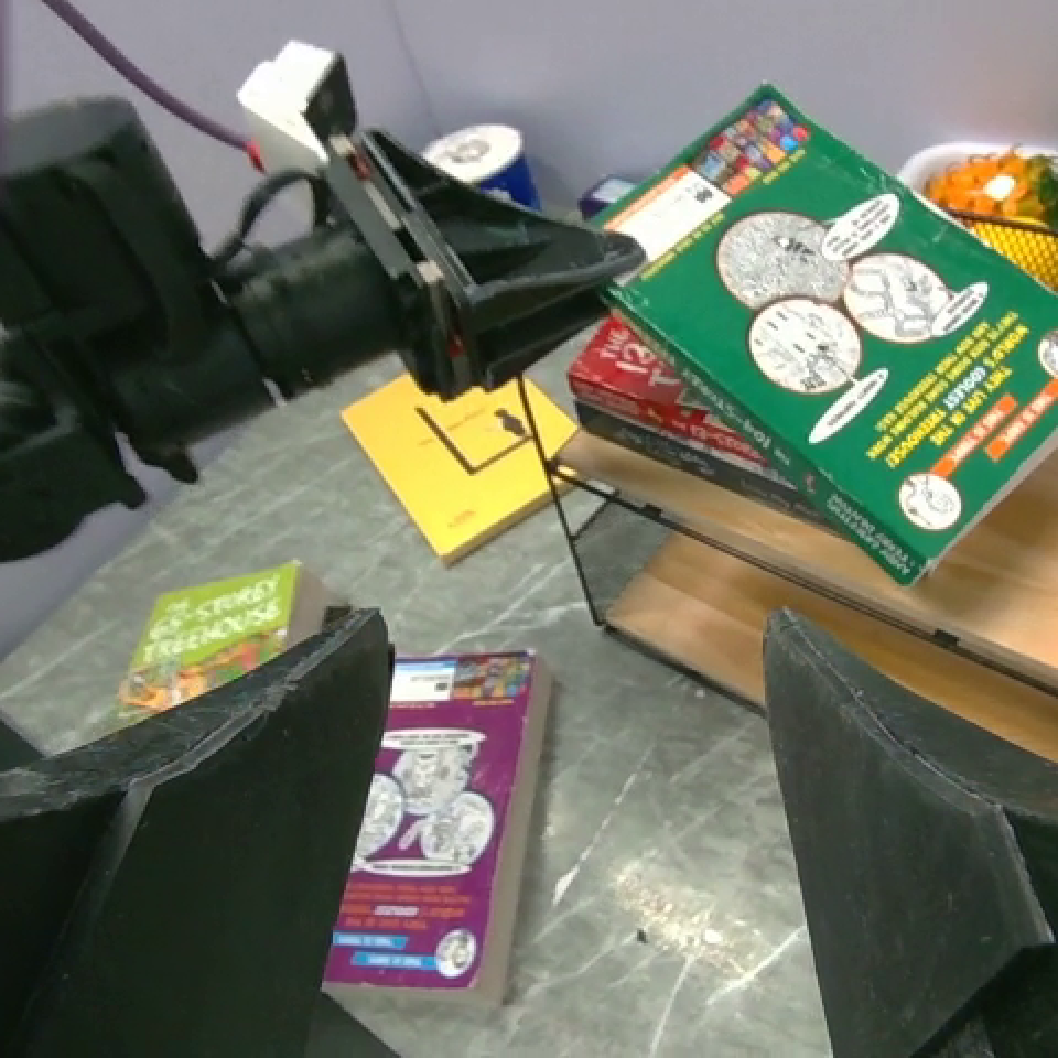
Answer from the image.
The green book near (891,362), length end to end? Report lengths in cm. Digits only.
19.7
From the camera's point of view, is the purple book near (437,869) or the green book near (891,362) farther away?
purple book
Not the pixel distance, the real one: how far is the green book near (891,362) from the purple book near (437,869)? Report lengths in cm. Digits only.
35.4
